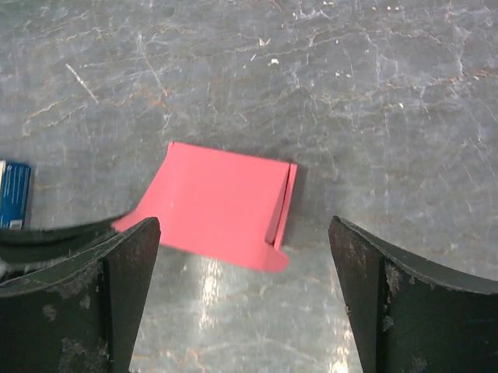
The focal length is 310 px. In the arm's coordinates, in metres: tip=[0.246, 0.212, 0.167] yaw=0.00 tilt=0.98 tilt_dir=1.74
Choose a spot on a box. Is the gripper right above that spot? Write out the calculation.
Box: at (14, 172)
Going straight down, the gripper lands at: (274, 218)
Gap right in the picture ≈ -0.308 m
Gap up in the picture ≈ 0.054 m
Picture right, in the arm's axes = (cos(yaw), sin(yaw)) = (cos(0.00), sin(0.00)) = (1.000, 0.000)
Picture up, in the arm's axes = (-sin(yaw), cos(yaw)) = (0.000, 1.000)
Move = gap right × picture right + gap up × picture up = -0.308 × (1.000, 0.000) + 0.054 × (0.000, 1.000) = (-0.308, 0.054) m
Target = tip + move = (0.246, 0.212) + (-0.308, 0.054) = (-0.062, 0.266) m
Distance to move = √((-0.308)² + 0.054²) = 0.313 m
Lined up (within 0.02 m)? 0.313 ≥ 0.02, so no
